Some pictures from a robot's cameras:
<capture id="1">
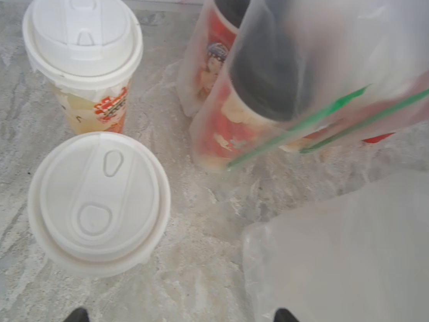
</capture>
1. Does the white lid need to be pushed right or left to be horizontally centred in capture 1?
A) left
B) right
B
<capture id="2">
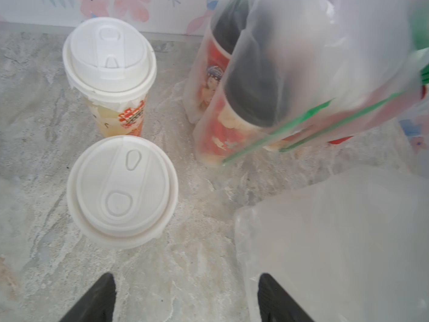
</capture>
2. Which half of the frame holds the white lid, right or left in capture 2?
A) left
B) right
A
